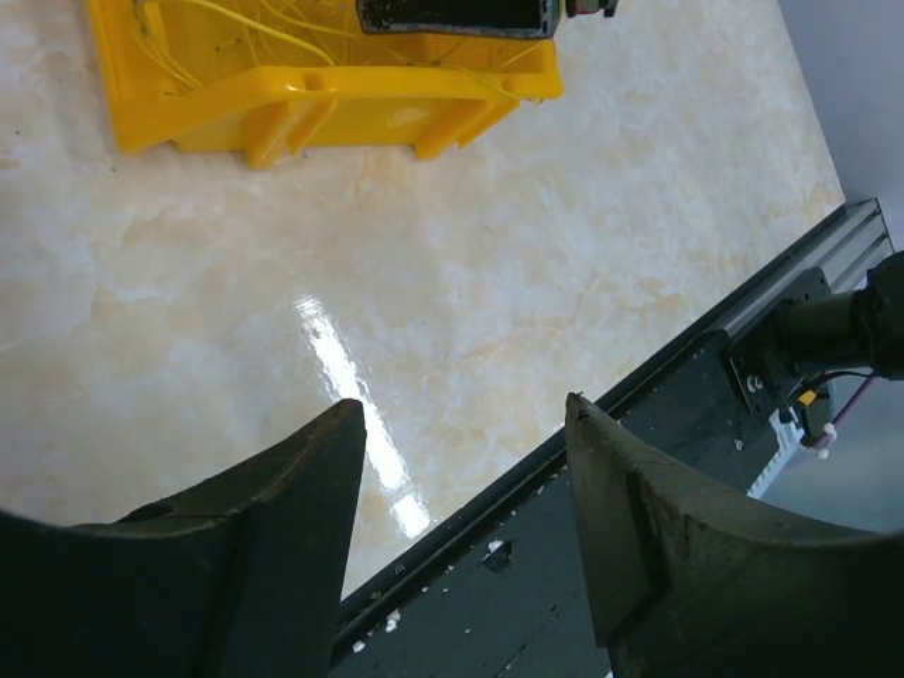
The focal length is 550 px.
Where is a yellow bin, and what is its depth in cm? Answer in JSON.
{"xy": [264, 78], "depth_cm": 17.7}
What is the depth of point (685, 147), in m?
0.45
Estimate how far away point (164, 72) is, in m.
0.19
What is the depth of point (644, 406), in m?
0.37
